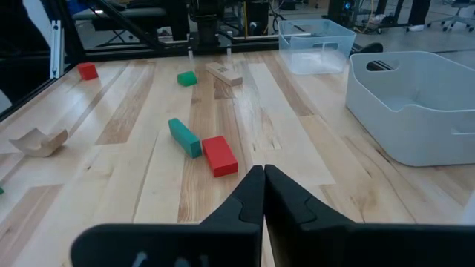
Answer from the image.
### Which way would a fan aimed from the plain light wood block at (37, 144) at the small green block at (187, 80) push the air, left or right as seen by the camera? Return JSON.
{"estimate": "right"}

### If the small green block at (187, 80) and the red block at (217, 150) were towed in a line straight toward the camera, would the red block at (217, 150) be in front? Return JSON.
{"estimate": "yes"}

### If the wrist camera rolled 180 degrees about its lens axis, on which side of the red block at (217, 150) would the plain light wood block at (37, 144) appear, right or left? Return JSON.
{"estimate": "right"}

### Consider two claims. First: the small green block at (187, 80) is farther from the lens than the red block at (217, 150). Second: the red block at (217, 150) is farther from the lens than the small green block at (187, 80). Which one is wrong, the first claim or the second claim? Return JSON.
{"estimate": "the second claim"}

